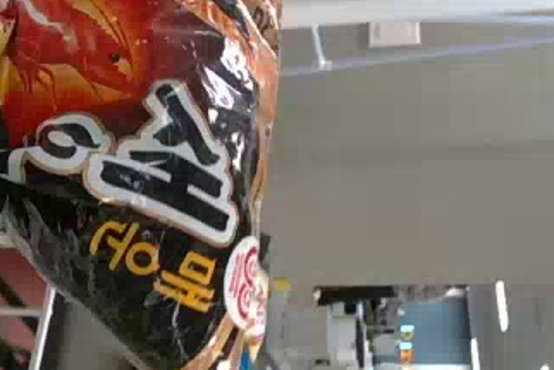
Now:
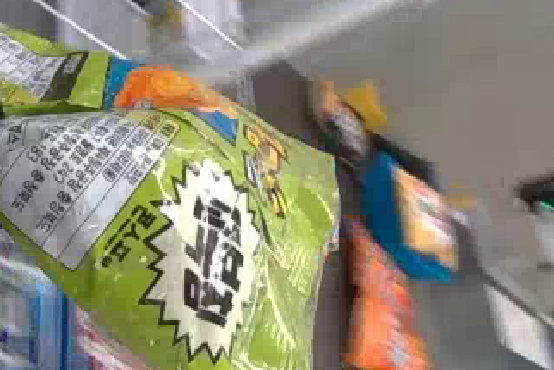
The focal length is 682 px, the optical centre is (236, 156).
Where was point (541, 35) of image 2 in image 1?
[421, 146]
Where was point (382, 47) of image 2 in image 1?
hidden
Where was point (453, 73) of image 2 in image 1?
[323, 153]
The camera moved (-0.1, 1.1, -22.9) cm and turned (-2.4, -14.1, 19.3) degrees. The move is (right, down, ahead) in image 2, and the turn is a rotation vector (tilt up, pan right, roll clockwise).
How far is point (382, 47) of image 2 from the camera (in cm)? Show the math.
In image 1: hidden, so can't triangulate
Estimated depth ≈ 175.7 cm
